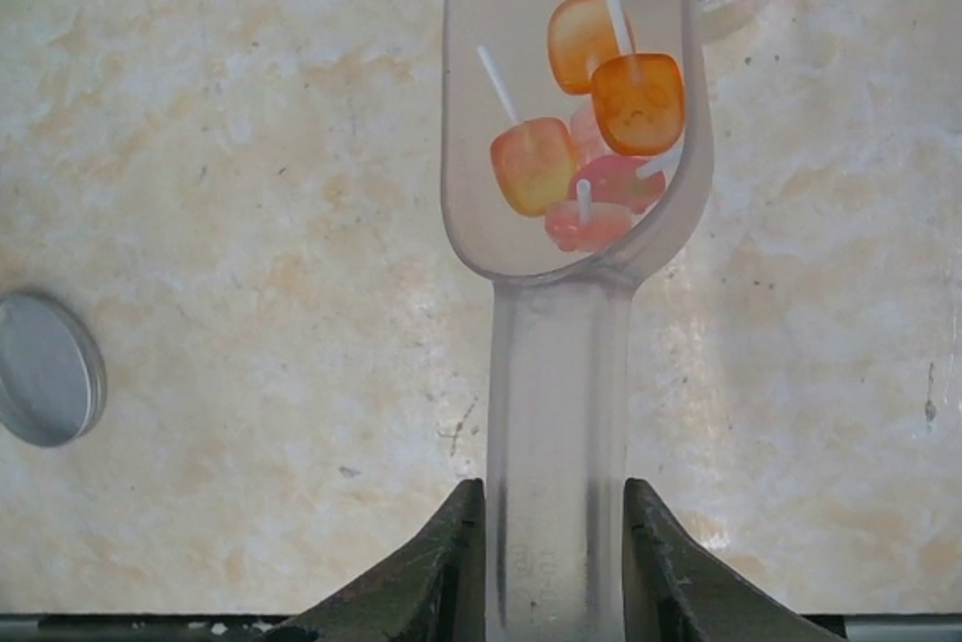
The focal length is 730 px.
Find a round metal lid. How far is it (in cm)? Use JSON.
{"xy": [37, 362], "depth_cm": 39.7}
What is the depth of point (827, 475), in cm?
29.0
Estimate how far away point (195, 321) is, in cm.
36.3
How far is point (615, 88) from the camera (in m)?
0.143
